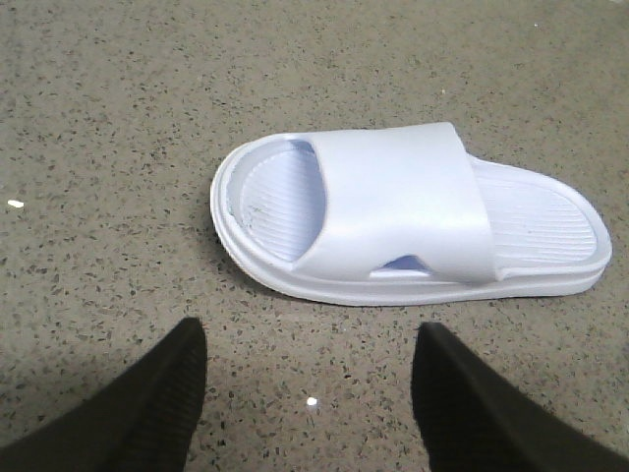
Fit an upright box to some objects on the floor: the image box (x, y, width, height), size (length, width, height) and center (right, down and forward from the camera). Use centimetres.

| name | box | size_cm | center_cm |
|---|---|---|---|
| white slide sandal | [210, 123, 401, 183] | [22.9, 8.4, 5.6] | [6.3, -1.0, 25.6] |

